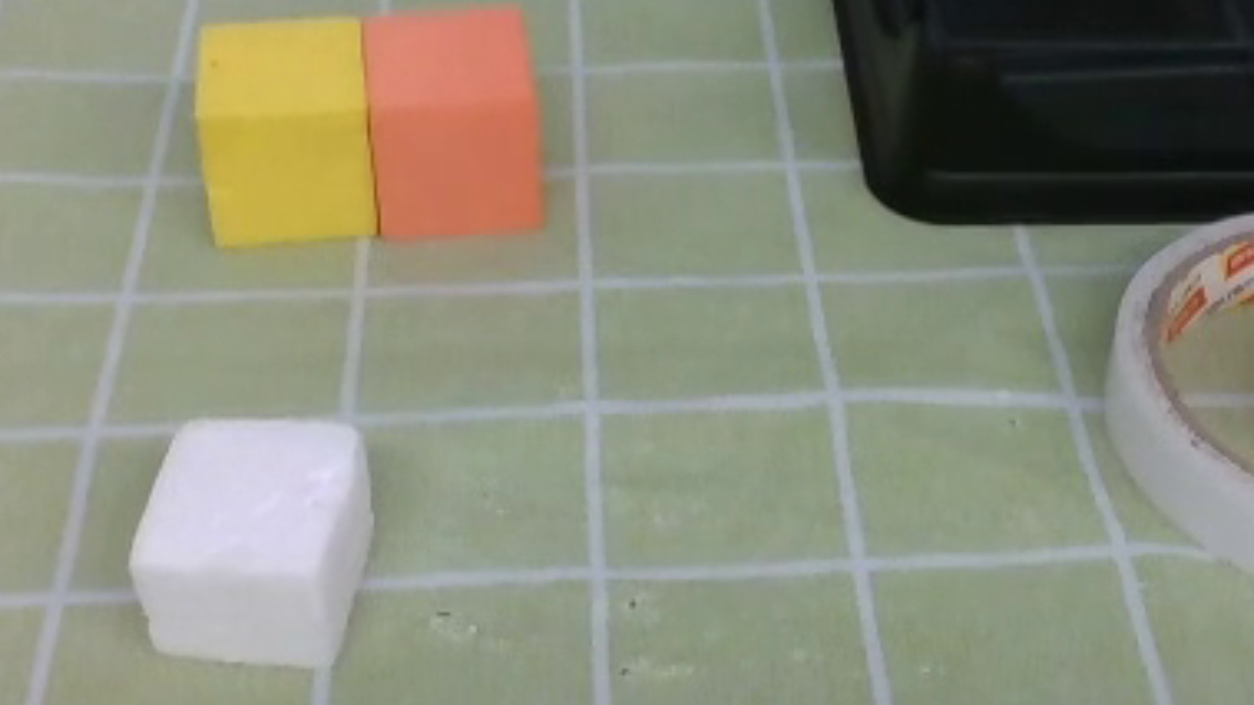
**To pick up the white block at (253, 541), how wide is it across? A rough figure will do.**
42 millimetres

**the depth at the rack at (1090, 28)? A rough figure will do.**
478 millimetres

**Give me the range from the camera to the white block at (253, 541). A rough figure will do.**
352 millimetres

